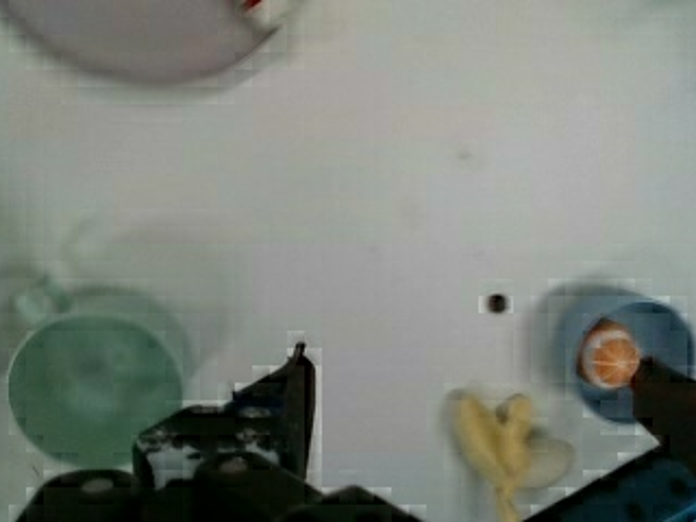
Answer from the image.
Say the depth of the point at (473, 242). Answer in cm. around 46.3cm
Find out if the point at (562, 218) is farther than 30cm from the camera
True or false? true
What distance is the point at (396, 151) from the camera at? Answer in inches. around 17.8in
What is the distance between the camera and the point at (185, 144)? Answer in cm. around 43.7cm
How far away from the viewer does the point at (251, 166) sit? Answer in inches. around 17.5in
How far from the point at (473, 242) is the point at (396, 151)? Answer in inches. around 3.2in
